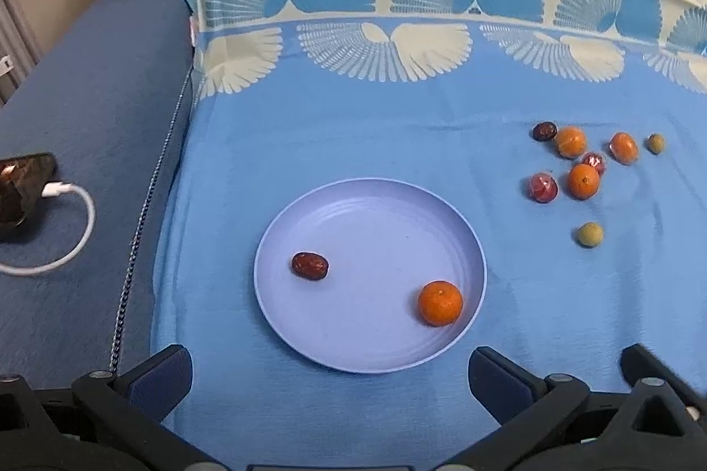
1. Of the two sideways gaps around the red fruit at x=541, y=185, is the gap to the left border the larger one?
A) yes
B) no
A
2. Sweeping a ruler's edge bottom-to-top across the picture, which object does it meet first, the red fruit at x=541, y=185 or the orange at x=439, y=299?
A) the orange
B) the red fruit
A
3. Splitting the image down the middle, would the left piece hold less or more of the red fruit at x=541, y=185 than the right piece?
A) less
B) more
A
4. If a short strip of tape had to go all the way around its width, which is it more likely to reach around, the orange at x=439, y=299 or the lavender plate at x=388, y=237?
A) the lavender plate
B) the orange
B
